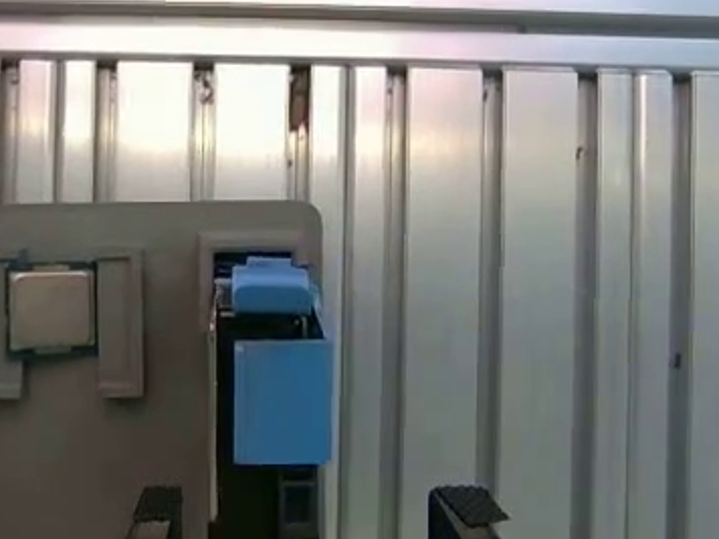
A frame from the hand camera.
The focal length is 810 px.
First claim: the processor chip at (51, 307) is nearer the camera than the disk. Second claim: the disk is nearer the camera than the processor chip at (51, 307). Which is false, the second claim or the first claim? the first claim
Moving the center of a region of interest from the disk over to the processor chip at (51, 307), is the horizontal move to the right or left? left
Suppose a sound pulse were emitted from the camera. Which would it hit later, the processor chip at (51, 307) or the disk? the processor chip
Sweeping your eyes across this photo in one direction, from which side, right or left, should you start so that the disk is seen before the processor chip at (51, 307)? right
